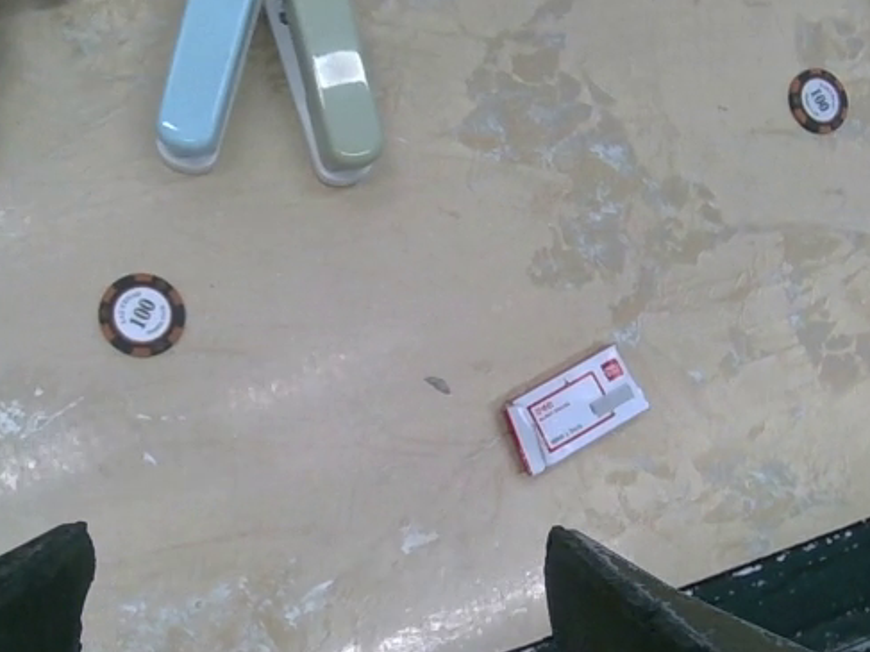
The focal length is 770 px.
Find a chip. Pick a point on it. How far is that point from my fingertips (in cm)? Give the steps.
Where the fingertips would meet: at (318, 542), depth ≈ 14.8 cm
Chip: at (140, 311), depth ≈ 36.4 cm
Forward = object depth − fingertip depth = 36.4 − 14.8 = 21.6 cm
Right of the fingertips ≈ -9.6 cm
Down from the fingertips ≈ -7.4 cm
Total distance = √(forward² + right² + down²) = √(21.6² + (-9.6)² + (-7.4)²) = 24.8 cm
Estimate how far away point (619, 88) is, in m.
0.431
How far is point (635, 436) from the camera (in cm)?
41.6
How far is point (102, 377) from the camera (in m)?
0.360
